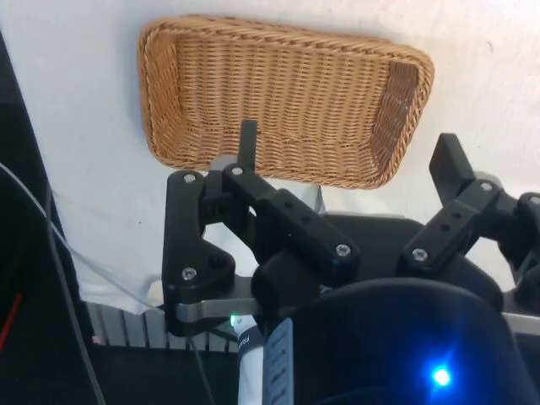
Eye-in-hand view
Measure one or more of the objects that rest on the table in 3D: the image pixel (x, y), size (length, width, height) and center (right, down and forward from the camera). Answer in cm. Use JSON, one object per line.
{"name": "brown wicker basket", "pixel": [342, 110], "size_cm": [29.3, 18.7, 6.9], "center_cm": [1.4, -11.4, 57.6]}

